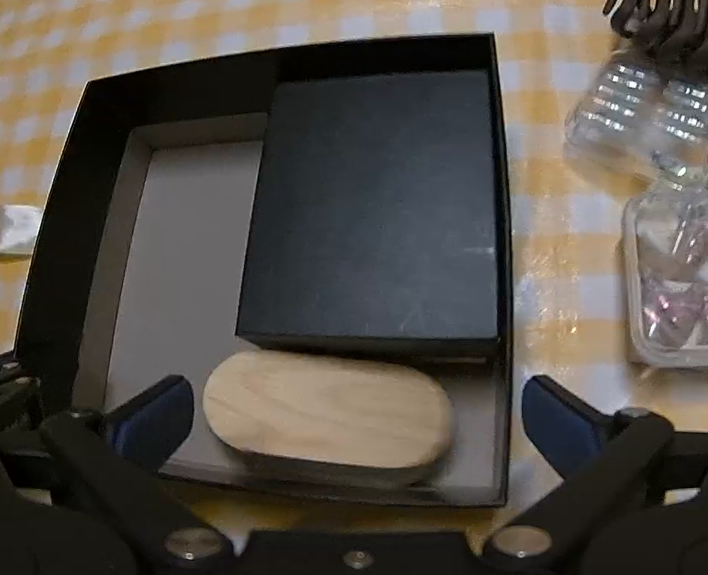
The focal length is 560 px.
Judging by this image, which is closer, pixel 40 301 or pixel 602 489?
pixel 602 489

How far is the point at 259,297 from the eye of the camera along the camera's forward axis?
207 mm

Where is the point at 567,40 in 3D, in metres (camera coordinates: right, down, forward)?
(0.116, -0.132, 0.264)

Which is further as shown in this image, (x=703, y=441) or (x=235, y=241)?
(x=235, y=241)

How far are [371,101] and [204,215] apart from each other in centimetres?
11.1

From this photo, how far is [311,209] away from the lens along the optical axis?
0.21 metres

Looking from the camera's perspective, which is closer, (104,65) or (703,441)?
(703,441)

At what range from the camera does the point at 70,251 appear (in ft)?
0.78

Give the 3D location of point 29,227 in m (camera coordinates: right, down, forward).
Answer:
(-0.202, -0.034, 0.304)

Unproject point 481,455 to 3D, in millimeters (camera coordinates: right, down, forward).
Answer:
(52, 69, 218)

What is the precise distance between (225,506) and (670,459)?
205 mm

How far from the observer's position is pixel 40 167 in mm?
320

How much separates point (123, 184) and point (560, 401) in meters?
0.25

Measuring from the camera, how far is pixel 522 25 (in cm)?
27.3

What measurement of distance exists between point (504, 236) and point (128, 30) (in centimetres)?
29.9

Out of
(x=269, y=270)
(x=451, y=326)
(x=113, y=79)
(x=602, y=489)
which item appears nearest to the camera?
(x=602, y=489)

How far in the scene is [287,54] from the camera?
0.22 meters

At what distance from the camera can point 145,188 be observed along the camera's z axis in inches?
11.61

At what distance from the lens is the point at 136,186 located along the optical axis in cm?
28.8

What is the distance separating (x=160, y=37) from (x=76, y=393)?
23.0cm

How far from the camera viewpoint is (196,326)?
26.5cm

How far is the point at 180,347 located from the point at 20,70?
271 mm

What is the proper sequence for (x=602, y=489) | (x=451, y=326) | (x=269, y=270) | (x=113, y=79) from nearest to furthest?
(x=602, y=489) → (x=451, y=326) → (x=269, y=270) → (x=113, y=79)
